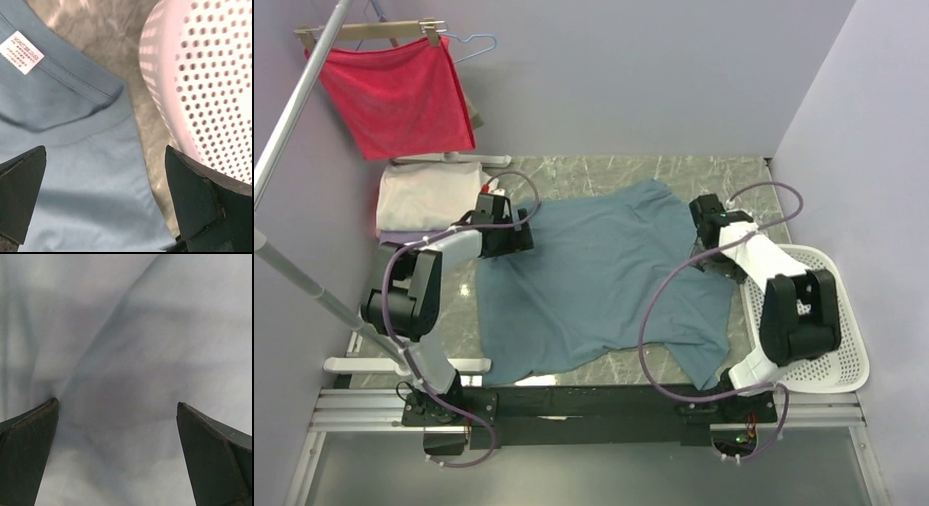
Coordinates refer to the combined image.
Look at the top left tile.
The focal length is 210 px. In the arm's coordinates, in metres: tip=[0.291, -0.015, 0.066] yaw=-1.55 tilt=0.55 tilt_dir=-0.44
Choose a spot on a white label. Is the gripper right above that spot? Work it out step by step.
White label: at (20, 52)
Where the gripper would land: (91, 123)
Gap right in the image ≈ -0.053 m
Gap up in the image ≈ 0.066 m
Image right, in the arm's axes = (cos(yaw), sin(yaw)) = (cos(-1.55), sin(-1.55)) = (0.021, -1.000)
Image up, in the arm's axes = (-sin(yaw), cos(yaw)) = (1.000, 0.021)
Move = gap right × image right + gap up × image up = -0.053 × (0.021, -1.000) + 0.066 × (1.000, 0.021) = (0.065, 0.054) m
Target = tip + move = (0.291, -0.015) + (0.065, 0.054) = (0.356, 0.039) m
Distance to move = √(0.065² + 0.054²) = 0.085 m
Lined up (within 0.02 m)? 0.085 ≥ 0.02, so no
